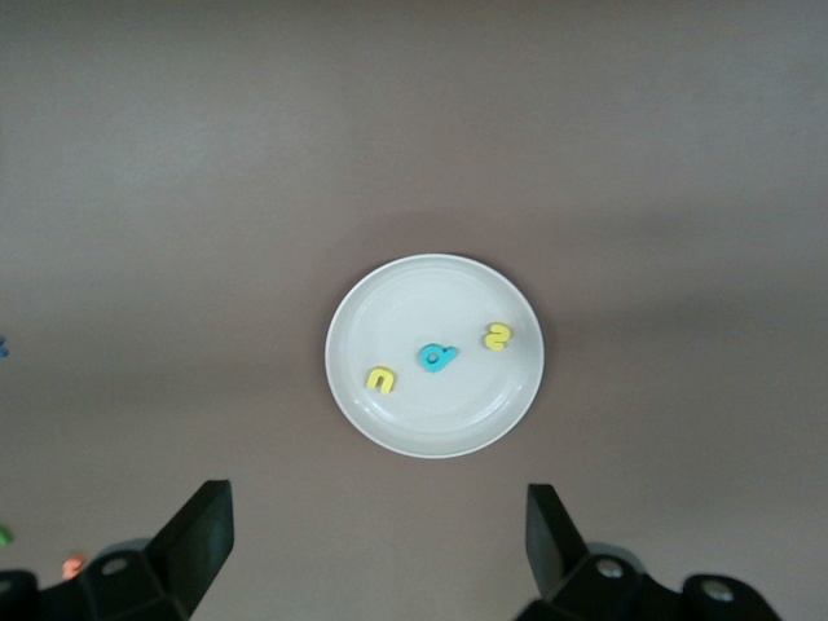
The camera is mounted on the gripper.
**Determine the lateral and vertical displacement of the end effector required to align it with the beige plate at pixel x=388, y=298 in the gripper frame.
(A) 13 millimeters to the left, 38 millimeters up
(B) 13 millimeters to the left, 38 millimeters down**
A

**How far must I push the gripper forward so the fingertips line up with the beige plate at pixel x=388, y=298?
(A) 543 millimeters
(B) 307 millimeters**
B

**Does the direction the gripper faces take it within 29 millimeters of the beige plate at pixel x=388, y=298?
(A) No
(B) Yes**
A

